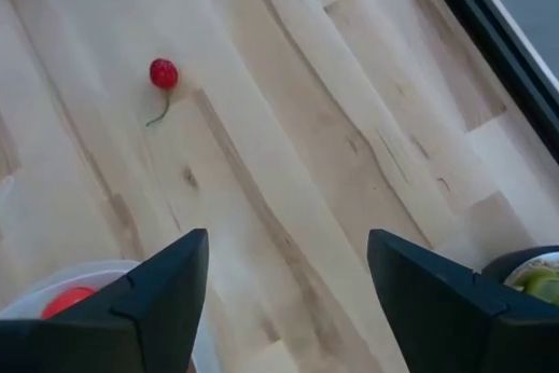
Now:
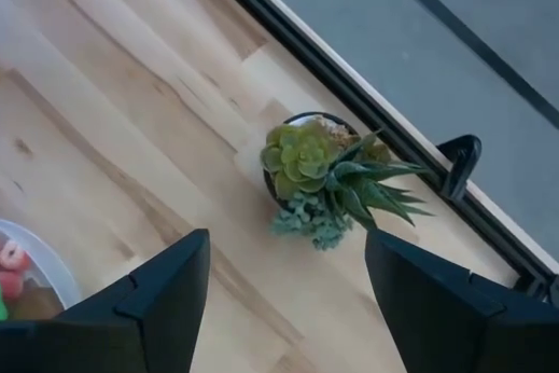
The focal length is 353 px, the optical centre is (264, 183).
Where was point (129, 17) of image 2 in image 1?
[337, 47]
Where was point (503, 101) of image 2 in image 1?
out of view
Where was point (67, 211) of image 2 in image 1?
[219, 266]
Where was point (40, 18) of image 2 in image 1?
[239, 33]
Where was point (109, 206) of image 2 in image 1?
[264, 273]
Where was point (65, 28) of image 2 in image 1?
[262, 49]
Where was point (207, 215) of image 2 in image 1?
[375, 318]
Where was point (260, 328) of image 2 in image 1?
out of view
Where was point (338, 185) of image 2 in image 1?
out of view
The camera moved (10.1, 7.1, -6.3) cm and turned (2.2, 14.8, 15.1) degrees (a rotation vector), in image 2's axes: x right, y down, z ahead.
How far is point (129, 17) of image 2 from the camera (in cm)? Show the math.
Same point in image 1: (337, 47)
Lens distortion: small
Corrected for the turn = (337, 47) rotated by (-2.2, -14.8, -15.1) degrees = (210, 61)
Disparity in x = 210 - 129 = 81 px
Pixels from centre = 210 - 264 = -54 px
Depth = (focal length * move right - pixels from centre * move ahead) / disparity = (353 * 10.1 - (-54) * (-6.3)) / 81 = (3565.3 - 340.2) / 81 = 3225.1 / 81 = 39.8 cm
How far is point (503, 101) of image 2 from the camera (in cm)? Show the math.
Same point in image 1: out of view, so can't triangulate
Depth ≈ 155.8 cm
